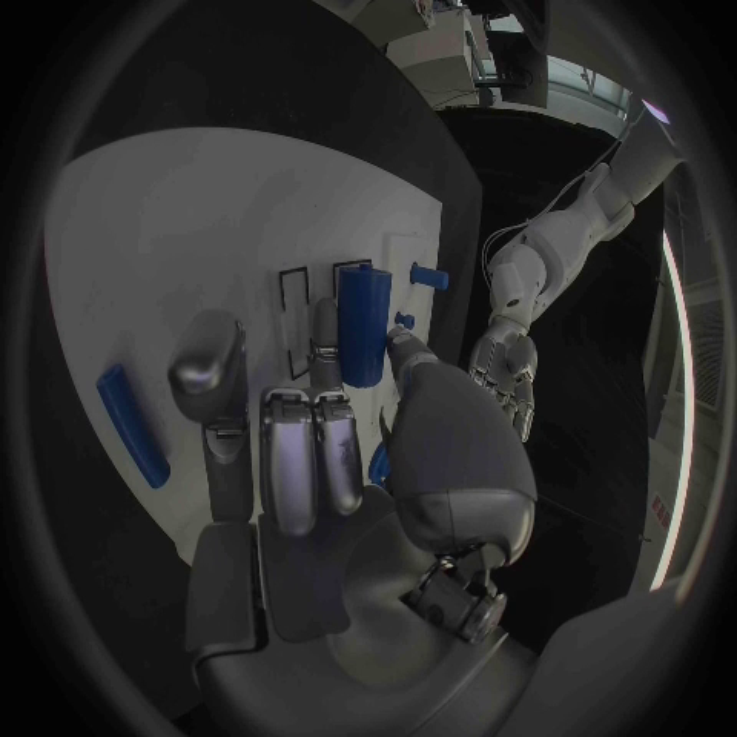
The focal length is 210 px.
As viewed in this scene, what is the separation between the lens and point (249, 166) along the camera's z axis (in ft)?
0.264

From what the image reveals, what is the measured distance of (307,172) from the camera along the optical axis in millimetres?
107

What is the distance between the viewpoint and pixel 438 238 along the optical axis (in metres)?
0.279

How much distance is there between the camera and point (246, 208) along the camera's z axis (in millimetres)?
87

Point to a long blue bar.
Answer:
[134, 426]

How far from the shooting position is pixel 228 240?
85mm

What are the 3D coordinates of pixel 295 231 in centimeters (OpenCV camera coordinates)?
(-4.1, -6.9, 11.4)

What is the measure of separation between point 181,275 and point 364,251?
136mm

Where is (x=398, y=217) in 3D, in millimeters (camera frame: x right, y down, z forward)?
(38, -125, 190)

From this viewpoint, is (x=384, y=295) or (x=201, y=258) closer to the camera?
(x=201, y=258)

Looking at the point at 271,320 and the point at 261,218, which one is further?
the point at 271,320

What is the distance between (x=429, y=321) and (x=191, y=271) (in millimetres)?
317

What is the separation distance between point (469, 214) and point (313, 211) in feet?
1.451

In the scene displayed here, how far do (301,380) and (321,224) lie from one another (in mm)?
90

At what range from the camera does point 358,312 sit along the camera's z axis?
0.388 feet

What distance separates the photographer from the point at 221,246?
84 millimetres

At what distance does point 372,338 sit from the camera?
124 millimetres

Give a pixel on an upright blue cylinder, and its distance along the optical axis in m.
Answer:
(364, 323), 0.120 m

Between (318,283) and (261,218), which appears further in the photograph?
(318,283)
